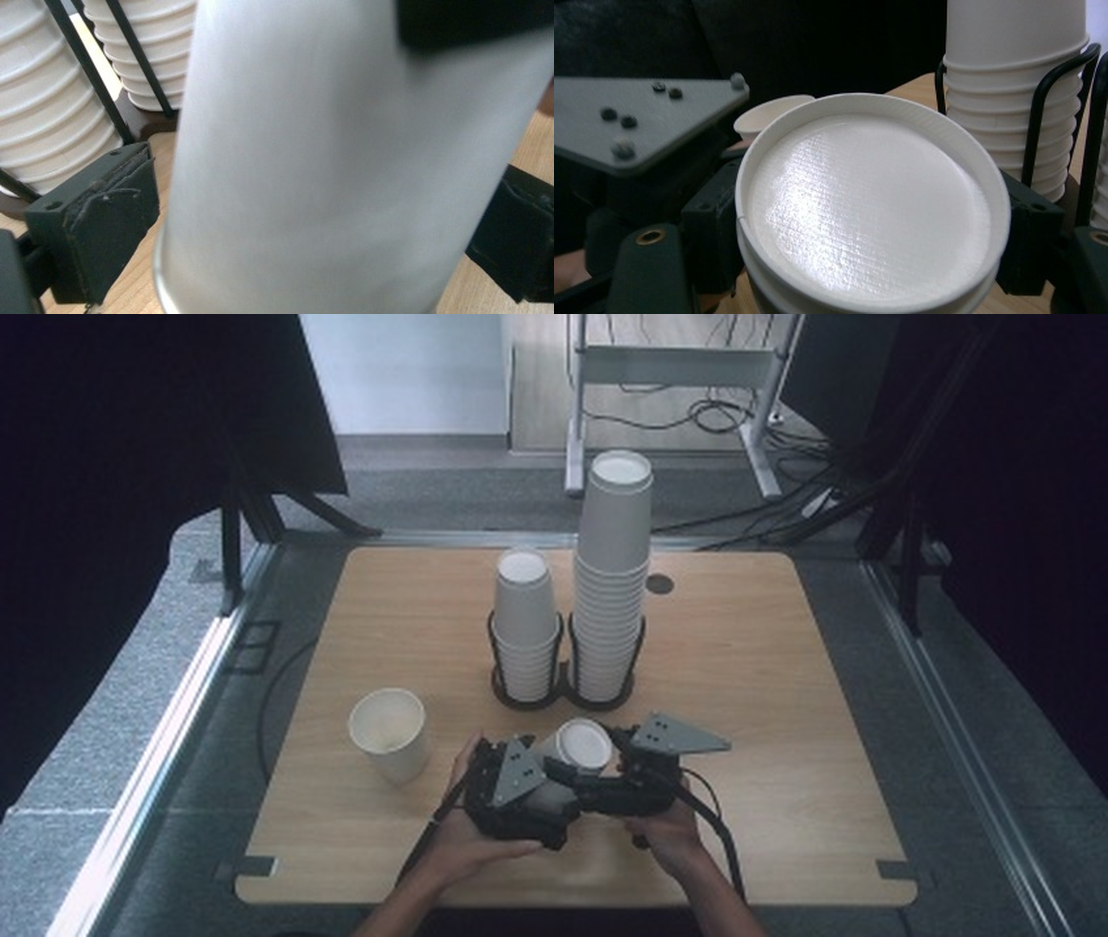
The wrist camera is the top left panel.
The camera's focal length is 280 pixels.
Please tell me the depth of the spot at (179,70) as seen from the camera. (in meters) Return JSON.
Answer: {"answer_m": 0.205}
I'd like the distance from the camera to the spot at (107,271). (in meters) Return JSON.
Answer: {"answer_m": 0.070}
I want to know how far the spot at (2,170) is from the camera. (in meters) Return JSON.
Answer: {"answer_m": 0.156}
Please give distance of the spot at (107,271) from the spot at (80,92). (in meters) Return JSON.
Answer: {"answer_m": 0.136}
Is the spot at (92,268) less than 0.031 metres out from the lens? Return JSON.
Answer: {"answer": false}
